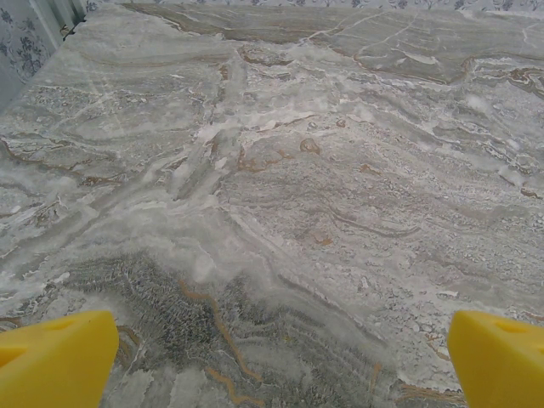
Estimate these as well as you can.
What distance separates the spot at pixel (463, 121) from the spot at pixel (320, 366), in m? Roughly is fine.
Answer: It's about 0.20 meters.
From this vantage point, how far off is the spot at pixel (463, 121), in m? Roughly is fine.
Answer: Roughly 0.24 meters.
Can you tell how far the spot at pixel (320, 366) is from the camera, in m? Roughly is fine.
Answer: It's 0.15 meters away.
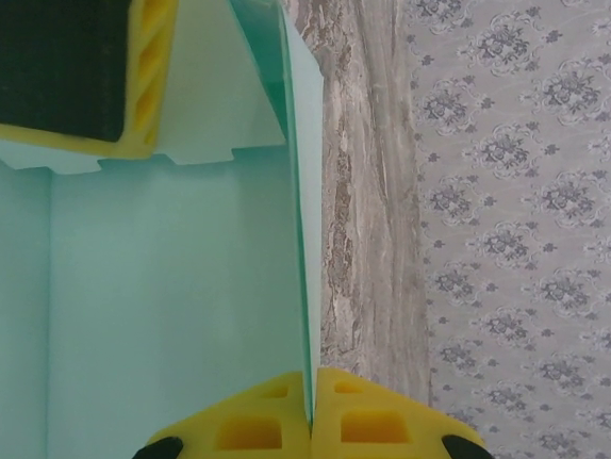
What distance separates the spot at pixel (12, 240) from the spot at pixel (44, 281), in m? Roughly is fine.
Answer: It's about 0.02 meters.
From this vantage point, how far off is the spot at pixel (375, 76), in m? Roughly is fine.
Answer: Roughly 0.40 meters.
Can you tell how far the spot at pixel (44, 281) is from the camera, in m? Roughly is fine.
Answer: It's 0.15 meters away.
